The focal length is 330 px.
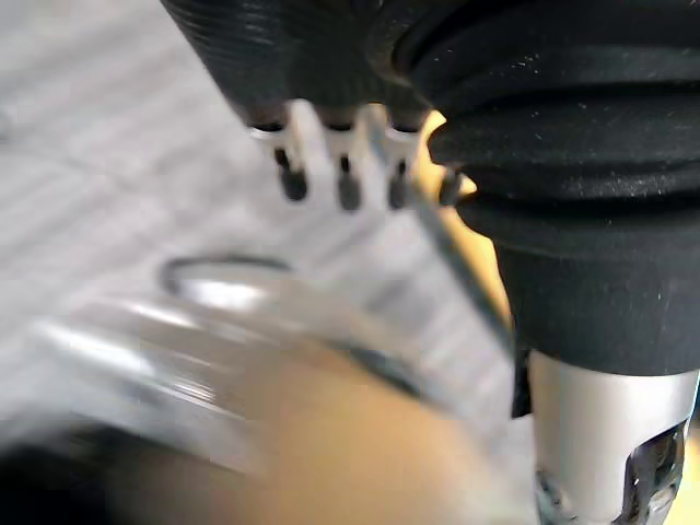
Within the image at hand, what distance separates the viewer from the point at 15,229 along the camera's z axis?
43.2 cm

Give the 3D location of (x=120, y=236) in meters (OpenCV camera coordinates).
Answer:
(-0.338, -0.051, 0.468)

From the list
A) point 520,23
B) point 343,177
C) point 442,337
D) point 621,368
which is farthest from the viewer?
point 442,337

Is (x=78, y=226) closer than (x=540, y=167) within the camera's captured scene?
No

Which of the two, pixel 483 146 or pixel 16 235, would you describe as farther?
pixel 16 235

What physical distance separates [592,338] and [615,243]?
0.102 feet

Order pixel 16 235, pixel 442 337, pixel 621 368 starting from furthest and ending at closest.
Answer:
pixel 442 337 → pixel 16 235 → pixel 621 368

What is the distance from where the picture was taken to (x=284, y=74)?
0.096 m

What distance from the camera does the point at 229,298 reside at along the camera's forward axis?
511 mm

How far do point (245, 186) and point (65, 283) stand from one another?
27.7 centimetres

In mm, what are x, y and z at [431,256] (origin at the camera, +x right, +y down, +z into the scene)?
(138, -32, 637)

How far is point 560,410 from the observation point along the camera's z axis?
9.6 cm

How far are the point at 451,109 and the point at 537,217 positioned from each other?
0.031 m

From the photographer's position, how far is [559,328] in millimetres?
83

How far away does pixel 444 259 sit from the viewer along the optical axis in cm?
64.7

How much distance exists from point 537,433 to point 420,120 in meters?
0.121

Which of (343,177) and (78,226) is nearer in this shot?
(343,177)

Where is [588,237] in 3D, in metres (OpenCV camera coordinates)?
(0.042, -0.006, 0.061)

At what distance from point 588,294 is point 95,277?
567 mm

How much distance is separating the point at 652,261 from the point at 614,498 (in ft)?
0.351

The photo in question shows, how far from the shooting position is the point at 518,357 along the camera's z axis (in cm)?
13.5

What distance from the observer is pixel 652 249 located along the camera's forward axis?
0.199ft

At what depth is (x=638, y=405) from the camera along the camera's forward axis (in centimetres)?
8.5
